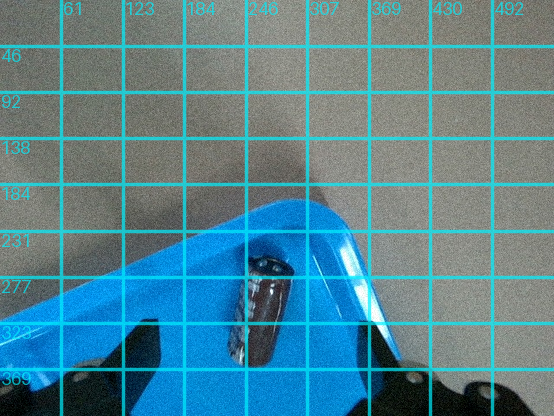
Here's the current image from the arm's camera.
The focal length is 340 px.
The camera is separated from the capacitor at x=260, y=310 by 19.0 centimeters.
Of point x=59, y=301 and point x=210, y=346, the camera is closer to point x=59, y=301.
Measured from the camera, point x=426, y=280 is 22.5 centimeters away.
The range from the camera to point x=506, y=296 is 23.1 centimeters.
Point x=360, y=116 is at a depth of 19.7 centimeters.
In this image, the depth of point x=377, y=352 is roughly 12.0 centimeters.
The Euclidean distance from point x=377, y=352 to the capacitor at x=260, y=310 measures 8.4 centimeters.
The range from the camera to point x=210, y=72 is 18.7 centimeters.
